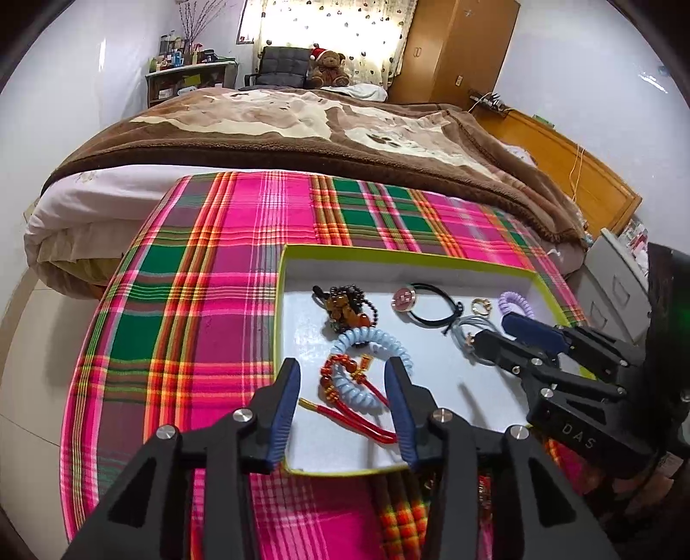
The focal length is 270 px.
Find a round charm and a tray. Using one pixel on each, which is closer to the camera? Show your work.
Round charm: pixel (403, 298), depth ≈ 20.4 cm
Tray: pixel (487, 395), depth ≈ 17.2 cm
Compare the depths: 17.2 < 20.4
Closer to the camera: tray
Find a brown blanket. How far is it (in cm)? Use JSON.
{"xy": [214, 113], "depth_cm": 63.3}
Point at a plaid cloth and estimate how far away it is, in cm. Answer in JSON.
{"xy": [176, 349], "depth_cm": 14.9}
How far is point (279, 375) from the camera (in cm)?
10.1
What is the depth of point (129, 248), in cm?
19.6
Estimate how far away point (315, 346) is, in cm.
17.4
